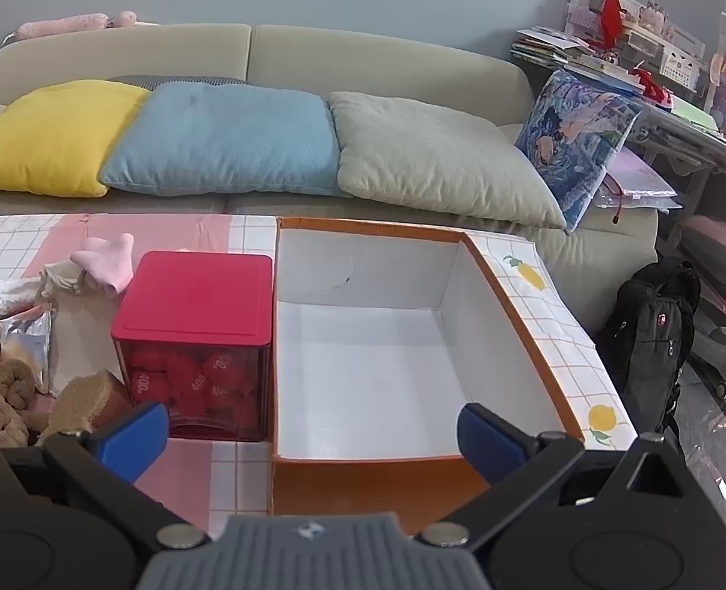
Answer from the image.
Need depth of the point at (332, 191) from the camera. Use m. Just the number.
0.766
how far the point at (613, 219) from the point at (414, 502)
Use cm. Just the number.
90.2
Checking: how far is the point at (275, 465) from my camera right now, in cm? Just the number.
23.7
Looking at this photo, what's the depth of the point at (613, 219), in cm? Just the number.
92.7
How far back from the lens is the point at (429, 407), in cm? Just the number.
44.0
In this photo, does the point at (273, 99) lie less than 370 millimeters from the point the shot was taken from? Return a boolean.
false
